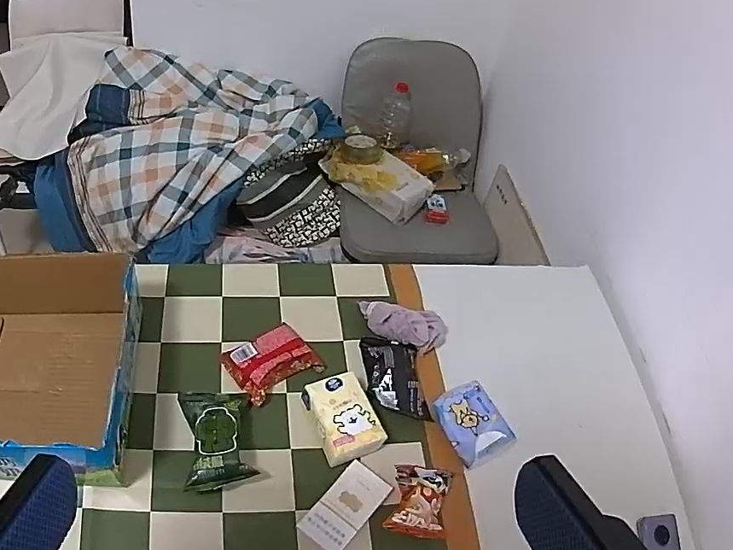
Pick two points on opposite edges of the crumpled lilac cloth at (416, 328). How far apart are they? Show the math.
Physical span: about 11.1 cm
Endpoints: (365, 318), (447, 335)
Span in the image = sqrt((447 - 365)^2 + (335 - 318)^2) = 84 px
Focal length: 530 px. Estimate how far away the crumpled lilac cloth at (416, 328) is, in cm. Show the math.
Distance from the camera = focal length * physical span / span in the image = 530 * 11.1 / 84 = 70.0 cm
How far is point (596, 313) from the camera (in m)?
0.762
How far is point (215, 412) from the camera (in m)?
0.567
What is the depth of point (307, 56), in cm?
126.2
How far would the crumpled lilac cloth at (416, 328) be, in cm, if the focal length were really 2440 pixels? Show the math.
Distance from the camera = focal length * physical span / span in the image = 2440 * 11.1 / 84 = 322.4 cm
